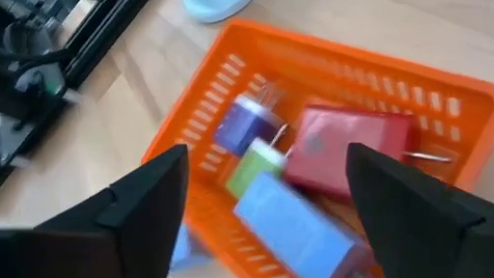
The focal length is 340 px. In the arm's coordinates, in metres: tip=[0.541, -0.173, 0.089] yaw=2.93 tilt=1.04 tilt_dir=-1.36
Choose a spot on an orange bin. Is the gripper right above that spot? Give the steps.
Orange bin: at (470, 99)
Where the gripper would land: (365, 214)
Gap right in the picture ≈ 0.059 m
Gap up in the picture ≈ 0.024 m
Picture right, in the arm's axes = (cos(yaw), sin(yaw)) = (cos(2.93), sin(2.93)) = (-0.978, 0.210)
Picture up, in the arm's axes = (-sin(yaw), cos(yaw)) = (-0.210, -0.978)
Move = gap right * picture right + gap up * picture up = 0.059 * (-0.978, 0.210) + 0.024 * (-0.210, -0.978) = (-0.063, -0.011) m
New position = tip + move = (0.541, -0.173) + (-0.063, -0.011) = (0.478, -0.184) m
Distance to move = sqrt((-0.063)^2 + (-0.011)^2) = 0.064 m
Lined up (within 0.02 m)? 0.064 >= 0.02, so no
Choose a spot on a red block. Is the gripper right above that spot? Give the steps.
Red block: at (329, 145)
Where the gripper would land: (365, 214)
Gap right in the picture ≈ -0.003 m
Gap up in the picture ≈ 0.029 m
Picture right, in the arm's axes = (cos(yaw), sin(yaw)) = (cos(2.93), sin(2.93)) = (-0.978, 0.210)
Picture up, in the arm's axes = (-sin(yaw), cos(yaw)) = (-0.210, -0.978)
Move = gap right * picture right + gap up * picture up = -0.003 * (-0.978, 0.210) + 0.029 * (-0.210, -0.978) = (-0.003, -0.029) m
New position = tip + move = (0.541, -0.173) + (-0.003, -0.029) = (0.538, -0.202) m
Distance to move = sqrt((-0.003)^2 + (-0.029)^2) = 0.029 m
Lined up (within 0.02 m)? 0.029 >= 0.02, so no
